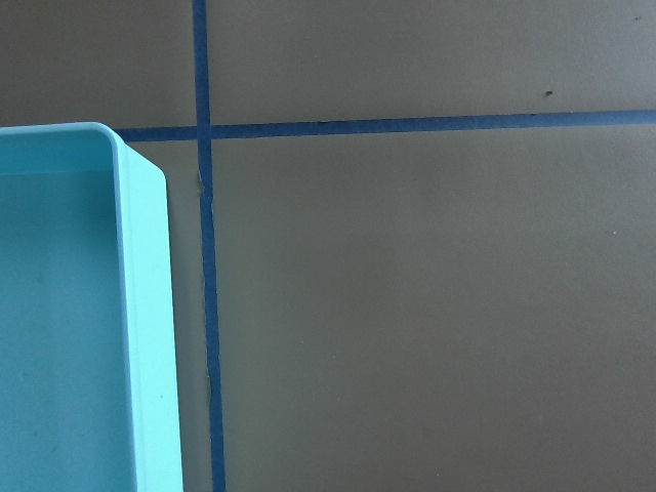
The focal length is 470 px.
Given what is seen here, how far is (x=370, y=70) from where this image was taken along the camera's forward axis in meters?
0.361

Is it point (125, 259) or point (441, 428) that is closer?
point (125, 259)

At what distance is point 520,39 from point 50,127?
0.328 meters

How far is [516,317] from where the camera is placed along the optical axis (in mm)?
368

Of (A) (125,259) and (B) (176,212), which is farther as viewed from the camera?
(B) (176,212)

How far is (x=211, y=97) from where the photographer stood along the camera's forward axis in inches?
14.15

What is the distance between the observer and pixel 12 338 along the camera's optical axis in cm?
35.2

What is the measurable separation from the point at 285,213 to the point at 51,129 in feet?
0.537

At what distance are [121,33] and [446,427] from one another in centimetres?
39.1

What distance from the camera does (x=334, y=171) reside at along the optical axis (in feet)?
1.189

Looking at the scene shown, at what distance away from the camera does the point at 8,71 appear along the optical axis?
1.168ft

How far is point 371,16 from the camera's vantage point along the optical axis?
360mm

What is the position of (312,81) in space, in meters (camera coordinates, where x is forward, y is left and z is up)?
(0.360, 0.013, 0.124)

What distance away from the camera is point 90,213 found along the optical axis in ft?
1.154

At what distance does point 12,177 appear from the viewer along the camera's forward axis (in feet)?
1.148

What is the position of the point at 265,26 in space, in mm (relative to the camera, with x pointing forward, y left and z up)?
(359, 48, 165)

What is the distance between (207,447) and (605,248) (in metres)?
0.345

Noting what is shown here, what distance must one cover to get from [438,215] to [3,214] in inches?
12.81

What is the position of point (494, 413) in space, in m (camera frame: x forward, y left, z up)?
(0.369, -0.129, -0.132)

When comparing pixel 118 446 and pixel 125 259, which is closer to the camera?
pixel 125 259

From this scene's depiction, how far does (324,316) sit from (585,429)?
224 mm
